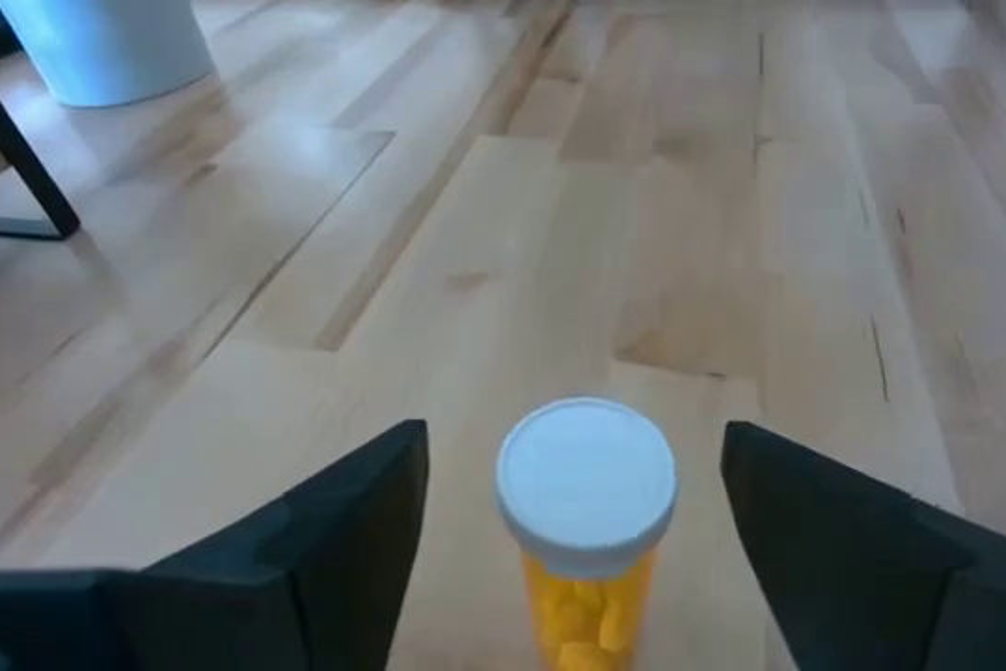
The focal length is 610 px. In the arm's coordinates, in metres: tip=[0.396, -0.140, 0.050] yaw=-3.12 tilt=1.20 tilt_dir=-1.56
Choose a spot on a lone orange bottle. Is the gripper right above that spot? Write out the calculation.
Lone orange bottle: at (585, 528)
Where the gripper would land: (566, 570)
Gap right in the picture ≈ -0.003 m
Gap up in the picture ≈ -0.026 m (measured parallel to the ground, though from here the point appears above the landing spot)
Picture right, in the arm's axes = (cos(yaw), sin(yaw)) = (cos(-3.12), sin(-3.12)) = (-1.000, -0.022)
Picture up, in the arm's axes = (-sin(yaw), cos(yaw)) = (0.022, -1.000)
Move = gap right · picture right + gap up · picture up = -0.003 · (-1.000, -0.022) + (-0.026) · (0.022, -1.000) = (0.002, 0.026) m
New position = tip + move = (0.396, -0.140) + (0.002, 0.026) = (0.398, -0.114) m
Length of the move = √(0.002² + 0.026²) = 0.026 m
Lined up (within 0.02 m)? 0.026 ≥ 0.02, so no
